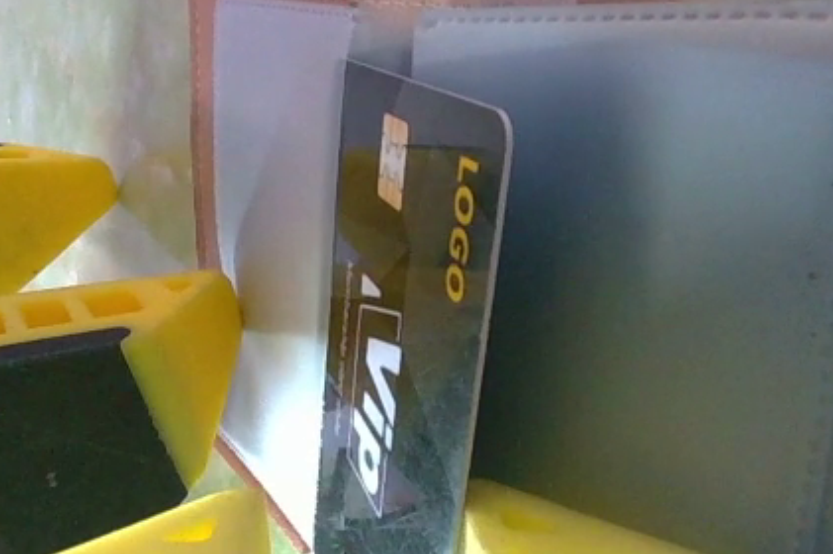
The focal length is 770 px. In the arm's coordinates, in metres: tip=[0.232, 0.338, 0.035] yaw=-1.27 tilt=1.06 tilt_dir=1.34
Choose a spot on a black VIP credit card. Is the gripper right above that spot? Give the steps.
Black VIP credit card: at (424, 153)
Spot straight below the gripper: (398, 510)
Error right in the picture ≈ 0.009 m
Error up in the picture ≈ 0.043 m
Picture right, in the arm's axes = (cos(yaw), sin(yaw)) = (cos(-1.27), sin(-1.27)) = (0.296, -0.955)
Picture up, in the arm's axes = (-sin(yaw), cos(yaw)) = (0.955, 0.296)
Move = error right × picture right + error up × picture up = 0.009 × (0.296, -0.955) + 0.043 × (0.955, 0.296) = (0.044, 0.004) m
Goal = tip + move = (0.232, 0.338) + (0.044, 0.004) = (0.276, 0.342) m
Distance to move = √(0.044² + 0.004²) = 0.044 m
Lined up (within 0.02 m)? 0.044 ≥ 0.02, so no
